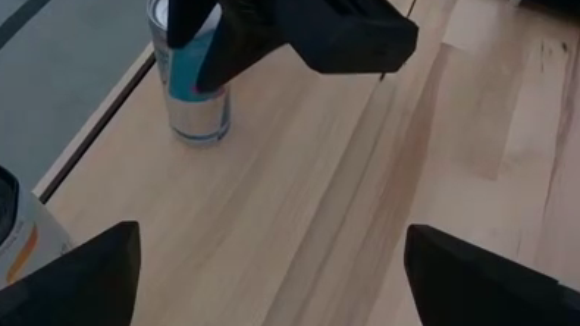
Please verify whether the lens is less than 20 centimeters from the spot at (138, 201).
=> No.
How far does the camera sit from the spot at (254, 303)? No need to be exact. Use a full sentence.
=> The z-distance from the camera to the spot at (254, 303) is 34 centimeters.
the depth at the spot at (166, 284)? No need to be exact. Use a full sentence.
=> In camera coordinates, the spot at (166, 284) has a depth of 34 centimeters.
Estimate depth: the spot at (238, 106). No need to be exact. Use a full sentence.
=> Measured from the camera, the spot at (238, 106) is 43 centimeters away.
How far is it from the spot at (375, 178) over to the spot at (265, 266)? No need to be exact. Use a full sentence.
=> From the spot at (375, 178) to the spot at (265, 266) it is 15 centimeters.
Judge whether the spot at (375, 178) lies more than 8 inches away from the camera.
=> Yes.
